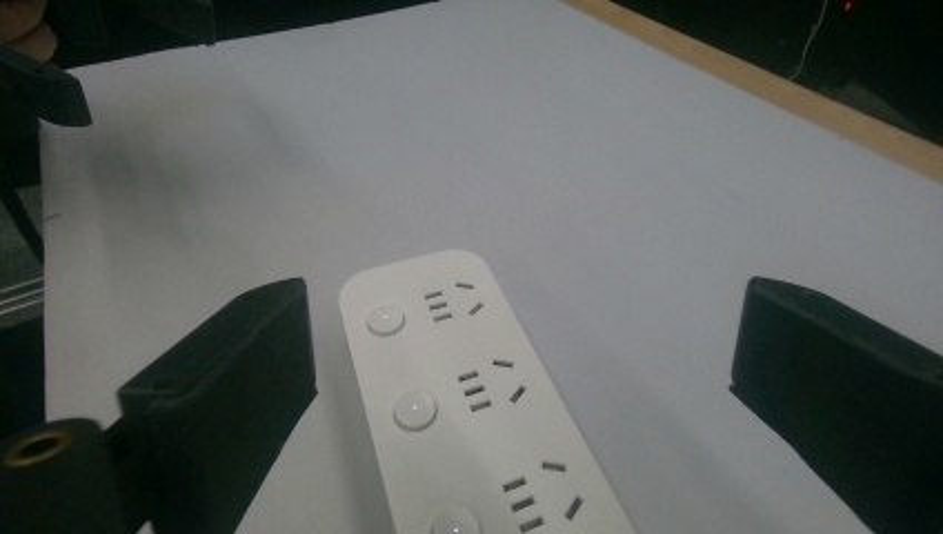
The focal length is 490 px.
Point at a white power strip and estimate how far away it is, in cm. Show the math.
Pixel: (490, 468)
Edges: (371, 434), (555, 388)
Apparent size = sqrt((555 - 371)**2 + (434 - 388)**2) = 190 px
Real size ~ 6.7 cm
Distance = focal length * real size / apparent size = 490 * 6.7 / 190 = 17.3 cm
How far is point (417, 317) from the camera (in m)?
0.200
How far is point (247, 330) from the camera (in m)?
0.071
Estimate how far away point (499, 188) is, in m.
0.312
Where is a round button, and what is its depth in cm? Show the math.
Pixel: (414, 410)
Edges: (394, 411), (434, 411)
Apparent size = 434 - 394 = 40 px
Real size ~ 1.4 cm
Distance = focal length * real size / apparent size = 490 * 1.4 / 40 = 17.1 cm
